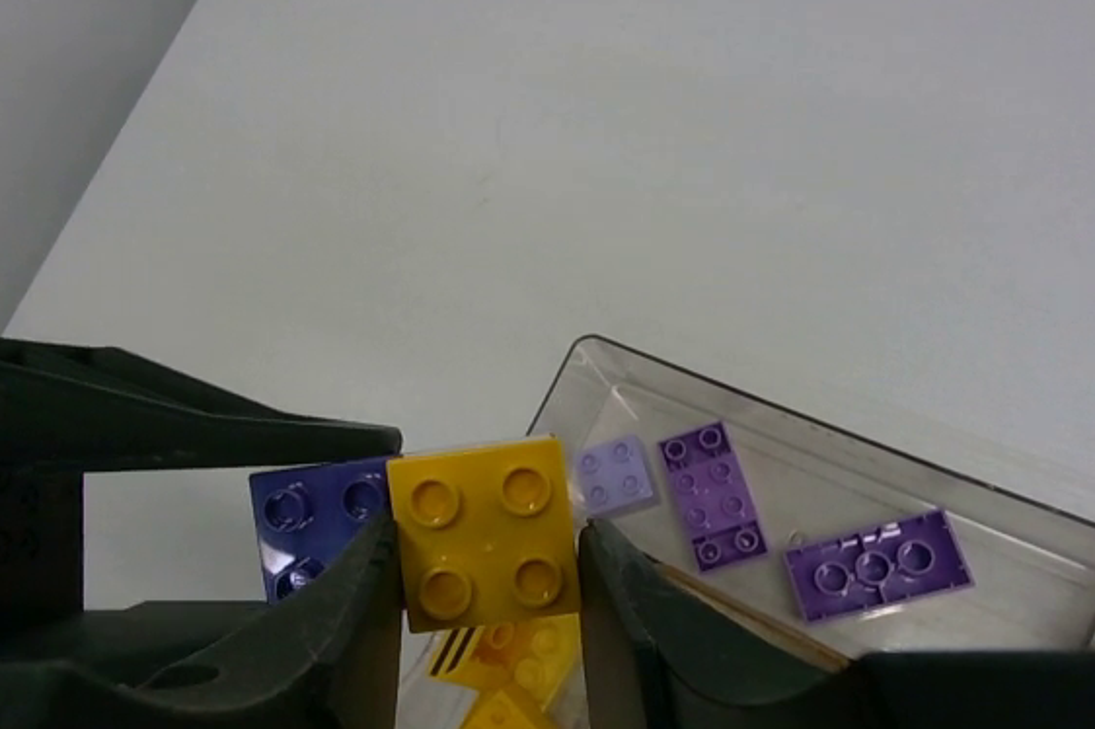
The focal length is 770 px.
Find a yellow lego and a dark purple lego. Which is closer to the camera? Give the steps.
Yellow lego: pixel (488, 556), depth ≈ 13.4 cm
Dark purple lego: pixel (905, 560), depth ≈ 30.1 cm
Comparison: 13.4 < 30.1
Closer: yellow lego
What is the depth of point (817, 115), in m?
0.388
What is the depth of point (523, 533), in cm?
13.4
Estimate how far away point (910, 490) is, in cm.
32.4
